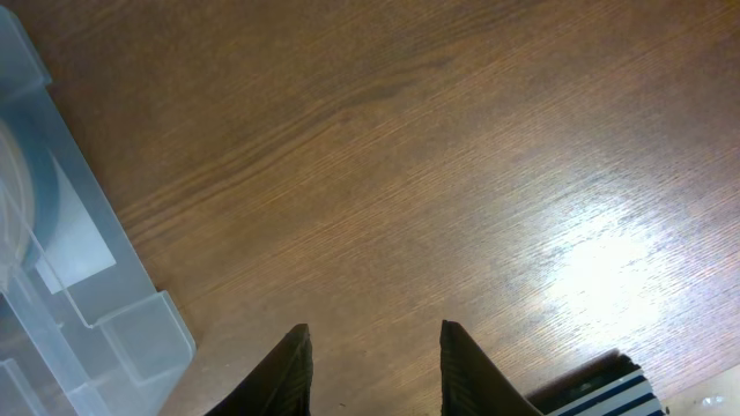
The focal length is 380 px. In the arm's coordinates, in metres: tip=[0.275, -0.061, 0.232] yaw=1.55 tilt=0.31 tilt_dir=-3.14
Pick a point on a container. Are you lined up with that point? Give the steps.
Container: at (98, 346)
Where the gripper would land: (370, 212)
Gap right in the picture ≈ -0.257 m
Gap up in the picture ≈ -0.129 m
Picture right, in the arm's axes = (cos(yaw), sin(yaw)) = (cos(1.55), sin(1.55)) = (0.021, 1.000)
Picture up, in the arm's axes = (-sin(yaw), cos(yaw)) = (-1.000, 0.021)
Move = gap right * picture right + gap up * picture up = -0.257 * (0.021, 1.000) + (-0.129) * (-1.000, 0.021) = (0.124, -0.260) m
Goal = tip + move = (0.275, -0.061) + (0.124, -0.260) = (0.399, -0.321) m
Length of the move = sqrt(0.124^2 + (-0.260)^2) = 0.288 m
Lined up (within 0.02 m)? 0.288 >= 0.02, so no
